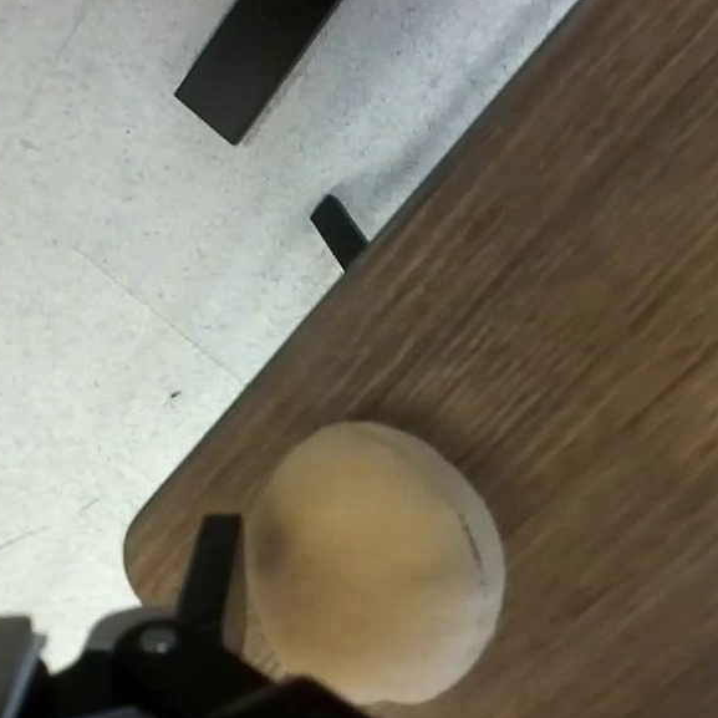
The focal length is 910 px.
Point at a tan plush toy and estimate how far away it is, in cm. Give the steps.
Location: (376, 573)
Opposite edges: (253, 509), (496, 621)
Size in the image = sqrt((496 - 253)^2 + (621 - 509)^2) = 268 px
True size: about 4.7 cm
Depth = focal length * true size / size in the image = 910 * 4.7 / 268 = 16.0 cm
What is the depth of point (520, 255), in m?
0.168
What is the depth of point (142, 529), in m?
0.197
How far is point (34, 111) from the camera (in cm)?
90.3
